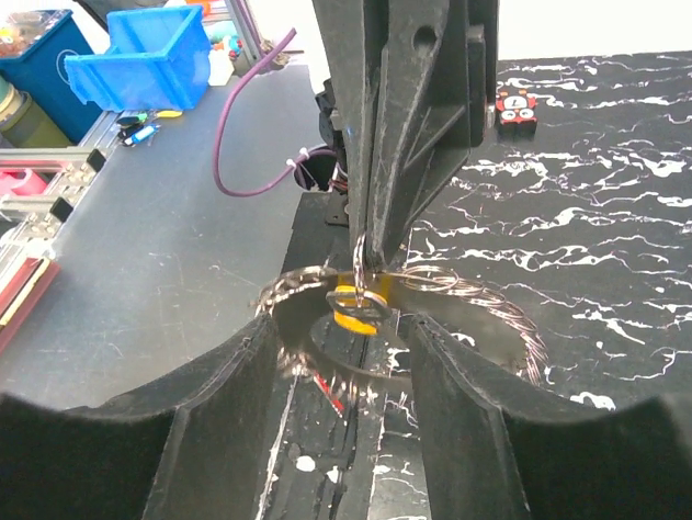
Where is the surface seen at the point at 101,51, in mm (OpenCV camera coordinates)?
(-1217, -1039, 2128)

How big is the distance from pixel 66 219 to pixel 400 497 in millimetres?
629

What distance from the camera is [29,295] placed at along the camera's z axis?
1.804 ft

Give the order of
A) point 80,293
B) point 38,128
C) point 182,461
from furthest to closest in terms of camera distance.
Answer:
point 38,128 → point 80,293 → point 182,461

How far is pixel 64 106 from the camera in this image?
1.972 m

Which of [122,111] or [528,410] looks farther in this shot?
[122,111]

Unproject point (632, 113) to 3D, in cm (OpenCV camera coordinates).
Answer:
(38.0, -19.4, 56.6)

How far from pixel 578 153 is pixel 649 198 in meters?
0.101

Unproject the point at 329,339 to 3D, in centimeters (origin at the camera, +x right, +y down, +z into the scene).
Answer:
(-1.8, 8.7, 46.9)

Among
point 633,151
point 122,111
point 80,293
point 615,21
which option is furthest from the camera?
point 122,111

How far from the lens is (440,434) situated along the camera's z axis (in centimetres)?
9.7

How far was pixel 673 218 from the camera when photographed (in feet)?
1.535

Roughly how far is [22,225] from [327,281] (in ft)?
2.336

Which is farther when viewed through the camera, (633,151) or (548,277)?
(633,151)

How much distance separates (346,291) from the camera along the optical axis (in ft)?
0.542

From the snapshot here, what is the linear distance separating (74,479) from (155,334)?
0.514 m

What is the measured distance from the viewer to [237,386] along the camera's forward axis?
0.298ft

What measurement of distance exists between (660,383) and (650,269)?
0.123 meters

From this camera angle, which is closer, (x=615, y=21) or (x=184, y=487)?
(x=184, y=487)

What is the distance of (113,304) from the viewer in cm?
55.1

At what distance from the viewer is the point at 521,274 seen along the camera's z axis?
18.29 inches

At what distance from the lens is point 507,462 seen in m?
0.057

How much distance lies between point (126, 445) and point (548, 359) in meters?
0.428
